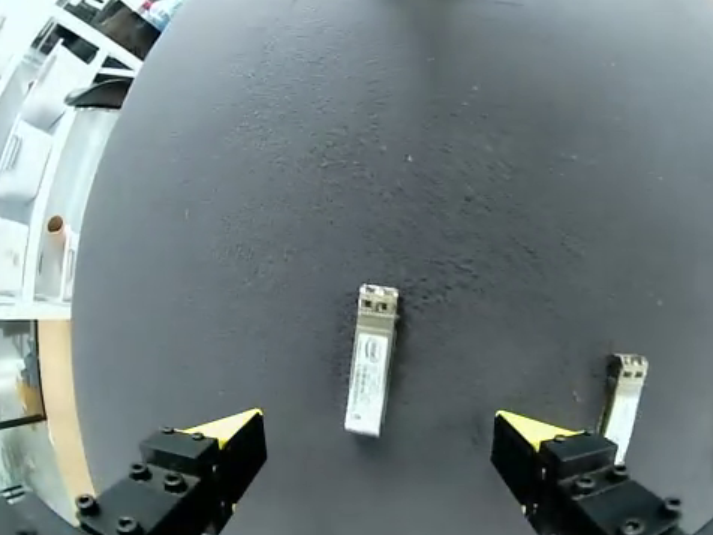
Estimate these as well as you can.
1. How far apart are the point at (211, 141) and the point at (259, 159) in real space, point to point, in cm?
Approx. 4.2 centimetres.
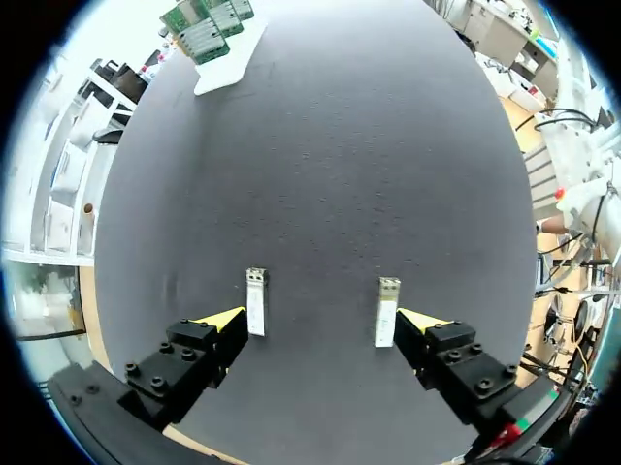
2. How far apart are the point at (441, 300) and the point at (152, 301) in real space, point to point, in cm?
Approx. 29.5 centimetres.
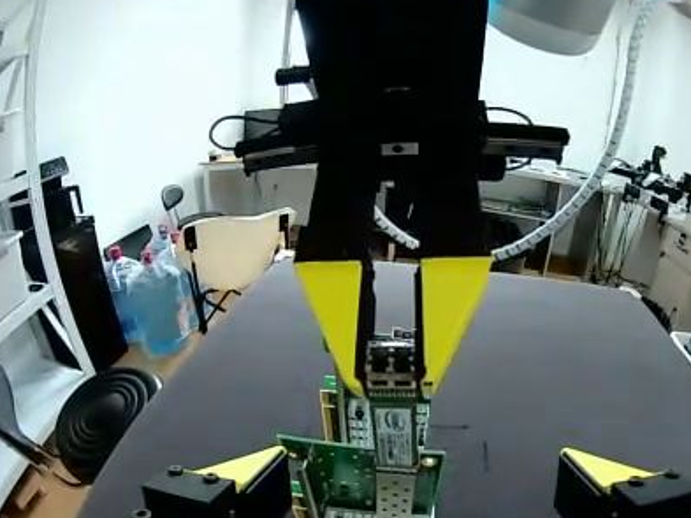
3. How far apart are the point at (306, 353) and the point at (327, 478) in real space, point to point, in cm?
Approx. 28.8 centimetres.
